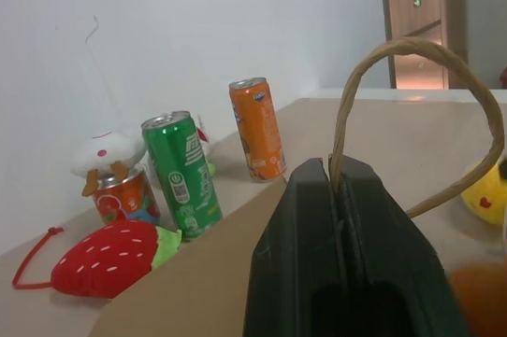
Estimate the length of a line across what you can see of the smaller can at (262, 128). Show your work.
Real span: about 5.3 cm
Edges: (239, 134), (277, 125)
Span in the image = sqrt((277 - 239)^2 + (134 - 125)^2) = 39 px
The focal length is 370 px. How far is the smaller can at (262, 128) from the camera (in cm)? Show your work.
Depth = focal length * real span / span in the image = 370 * 5.3 / 39 = 50.3 cm
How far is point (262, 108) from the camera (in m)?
0.505
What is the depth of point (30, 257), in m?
0.454
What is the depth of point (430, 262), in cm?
6.2
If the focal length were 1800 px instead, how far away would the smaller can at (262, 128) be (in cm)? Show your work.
Depth = focal length * real span / span in the image = 1800 * 5.3 / 39 = 244.6 cm
